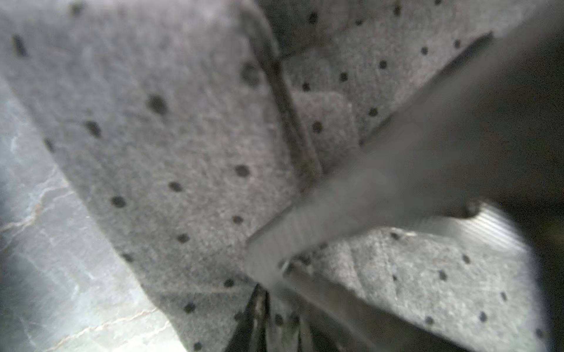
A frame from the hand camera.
Please report the distance between the lens and pixel column 87, row 248.
approximately 8.9 centimeters
What's the as-the-crow-flies distance from pixel column 56, row 303 to the dotted cloth at column 182, row 137?
approximately 10.4 centimeters
closer to camera: the dotted cloth at column 182, row 137 or pixel column 110, row 312?
the dotted cloth at column 182, row 137
Tell me how far into the scene pixel column 56, row 303 sits, measured from the camera.
approximately 8.9 centimeters
Are the camera and pixel column 361, row 40 separated by more than 14 centimeters? Write 1 for yes and 0 for no.
0
Give me the depth of pixel column 395, row 253.
approximately 9.9 centimeters
For this image, determine the depth of pixel column 397, row 88.
approximately 9.6 centimeters
Give me the depth of pixel column 157, row 275.
approximately 7.4 centimeters
